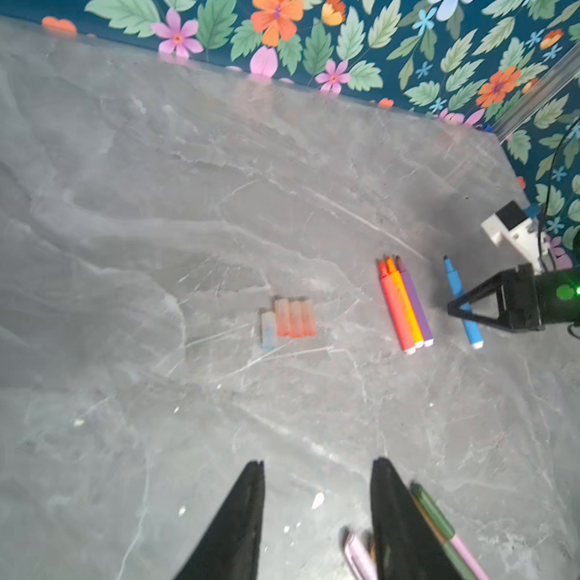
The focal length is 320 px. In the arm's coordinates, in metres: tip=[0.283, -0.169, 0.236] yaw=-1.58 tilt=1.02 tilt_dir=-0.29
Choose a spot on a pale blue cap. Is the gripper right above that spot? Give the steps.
Pale blue cap: at (268, 329)
Going straight down, the gripper lands at: (208, 481)
Offset right in the image ≈ 0.040 m
Offset up in the image ≈ 0.131 m
Image right, in the arm's axes = (cos(yaw), sin(yaw)) = (cos(-1.58), sin(-1.58)) = (-0.009, -1.000)
Image up, in the arm's axes = (-sin(yaw), cos(yaw)) = (1.000, -0.009)
Move = offset right * image right + offset up * image up = 0.040 * (-0.009, -1.000) + 0.131 * (1.000, -0.009) = (0.131, -0.041) m
New position = tip + move = (0.283, -0.169) + (0.131, -0.041) = (0.414, -0.210) m
Length of the move = sqrt(0.131^2 + (-0.041)^2) = 0.137 m
Lined up (within 0.02 m)? 0.137 >= 0.02, so no
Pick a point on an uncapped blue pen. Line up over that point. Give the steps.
Uncapped blue pen: at (456, 282)
Going straight down, the gripper lands at: (208, 481)
Offset right in the image ≈ 0.308 m
Offset up in the image ≈ 0.234 m
Image right, in the arm's axes = (cos(yaw), sin(yaw)) = (cos(-1.58), sin(-1.58)) = (-0.009, -1.000)
Image up, in the arm's axes = (-sin(yaw), cos(yaw)) = (1.000, -0.009)
Move = offset right * image right + offset up * image up = 0.308 * (-0.009, -1.000) + 0.234 * (1.000, -0.009) = (0.231, -0.310) m
New position = tip + move = (0.283, -0.169) + (0.231, -0.310) = (0.514, -0.479) m
Length of the move = sqrt(0.231^2 + (-0.310)^2) = 0.387 m
Lined up already (within 0.02 m)? 0.387 >= 0.02, so no
